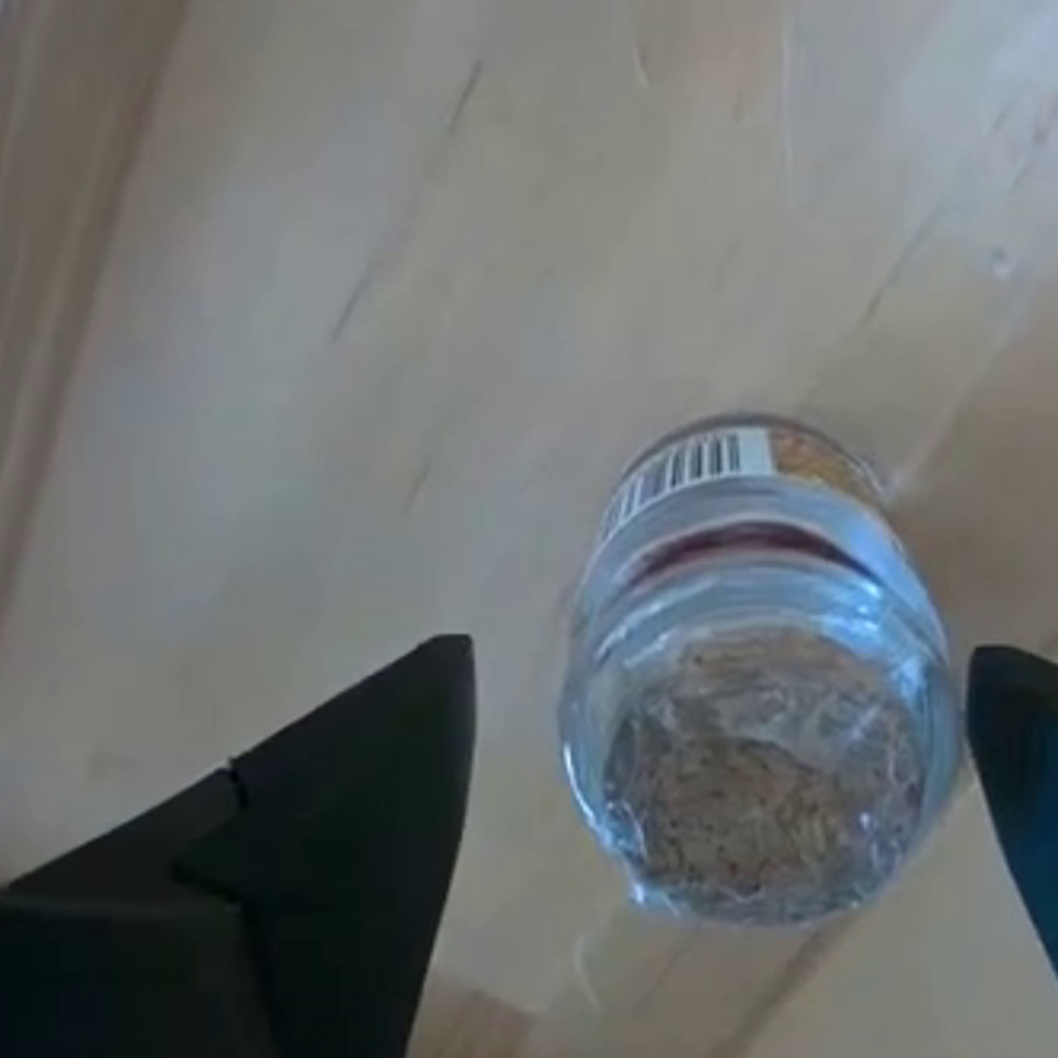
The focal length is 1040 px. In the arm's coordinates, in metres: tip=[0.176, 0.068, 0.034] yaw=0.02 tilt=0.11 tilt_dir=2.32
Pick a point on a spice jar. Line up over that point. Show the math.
Spice jar: at (760, 705)
Spot straight below the gripper: (726, 683)
Error right in the picture ≈ 0.002 m
Error up in the picture ≈ 0.007 m (measured in the arm's xy plane; from this camera angle, the point appears below the landing spot)
Picture right, in the arm's axes = (cos(yaw), sin(yaw)) = (cos(0.02), sin(0.02)) = (1.000, 0.020)
Picture up, in the arm's axes = (-sin(yaw), cos(yaw)) = (-0.020, 1.000)
Move = error right × picture right + error up × picture up = 0.002 × (1.000, 0.020) + 0.007 × (-0.020, 1.000) = (0.002, 0.007) m
New position = tip + move = (0.176, 0.068) + (0.002, 0.007) = (0.178, 0.075) m
Length of the move = √(0.002² + 0.007²) = 0.007 m
Lined up to begin with (within 0.02 m)? 0.007 < 0.02, so yes
